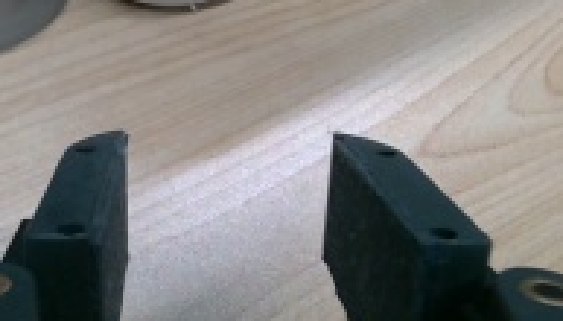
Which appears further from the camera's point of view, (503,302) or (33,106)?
(33,106)

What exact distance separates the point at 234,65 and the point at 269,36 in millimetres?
15

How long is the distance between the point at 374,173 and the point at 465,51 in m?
0.104

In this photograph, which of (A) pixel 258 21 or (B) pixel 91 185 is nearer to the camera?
(B) pixel 91 185

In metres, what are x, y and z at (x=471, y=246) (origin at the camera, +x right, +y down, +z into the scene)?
(0.020, 0.009, 0.075)

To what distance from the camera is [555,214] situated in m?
0.156

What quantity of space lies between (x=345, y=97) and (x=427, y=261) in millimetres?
94

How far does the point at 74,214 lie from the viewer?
7.3 cm

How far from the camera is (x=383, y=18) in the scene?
0.605 feet

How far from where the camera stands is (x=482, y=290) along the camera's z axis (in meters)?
0.077

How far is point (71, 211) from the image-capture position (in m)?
0.074

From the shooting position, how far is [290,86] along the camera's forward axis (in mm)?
162

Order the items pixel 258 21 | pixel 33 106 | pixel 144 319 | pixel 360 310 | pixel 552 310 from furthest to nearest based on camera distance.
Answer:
1. pixel 258 21
2. pixel 33 106
3. pixel 144 319
4. pixel 360 310
5. pixel 552 310

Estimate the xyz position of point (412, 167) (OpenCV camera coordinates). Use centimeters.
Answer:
(1.8, 0.1, 9.3)

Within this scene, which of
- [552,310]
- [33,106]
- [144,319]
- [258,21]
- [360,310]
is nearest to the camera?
[552,310]

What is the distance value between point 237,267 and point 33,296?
0.070 metres

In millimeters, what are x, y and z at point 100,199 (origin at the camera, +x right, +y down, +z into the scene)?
(-23, 5, 77)

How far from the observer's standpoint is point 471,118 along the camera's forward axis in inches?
6.65

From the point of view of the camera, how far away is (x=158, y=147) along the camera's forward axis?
14.3 centimetres

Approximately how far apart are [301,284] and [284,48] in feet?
0.220

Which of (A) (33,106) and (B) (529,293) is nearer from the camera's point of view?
(B) (529,293)

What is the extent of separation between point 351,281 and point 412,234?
0.068 ft

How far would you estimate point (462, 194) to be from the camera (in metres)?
0.154
